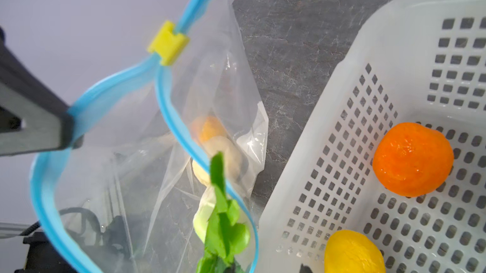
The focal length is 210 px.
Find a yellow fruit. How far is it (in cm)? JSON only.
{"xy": [355, 268], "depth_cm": 16.9}
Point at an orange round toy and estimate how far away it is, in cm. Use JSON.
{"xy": [413, 154], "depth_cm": 17.3}
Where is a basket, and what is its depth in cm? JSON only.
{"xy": [456, 59], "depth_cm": 16.9}
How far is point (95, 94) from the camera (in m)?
0.098
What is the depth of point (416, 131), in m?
0.177
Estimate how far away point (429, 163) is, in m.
0.167
